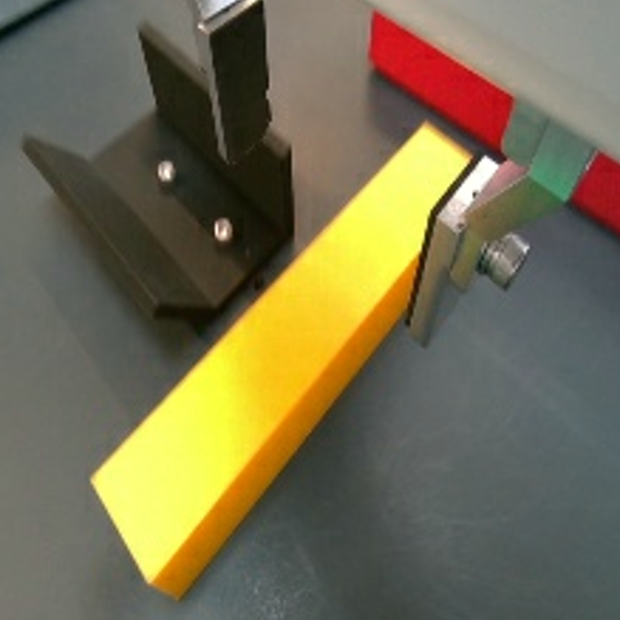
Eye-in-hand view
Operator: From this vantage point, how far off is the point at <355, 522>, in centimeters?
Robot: 18.6 cm, roughly.
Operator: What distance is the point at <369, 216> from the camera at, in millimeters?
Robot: 206 mm, roughly.
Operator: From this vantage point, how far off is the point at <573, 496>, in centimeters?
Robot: The depth is 19.0 cm.
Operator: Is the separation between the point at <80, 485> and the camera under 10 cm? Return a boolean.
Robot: false
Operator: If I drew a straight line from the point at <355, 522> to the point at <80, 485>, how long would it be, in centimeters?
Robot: It's about 12.1 cm.
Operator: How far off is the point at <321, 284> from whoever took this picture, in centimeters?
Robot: 19.1 cm, roughly.
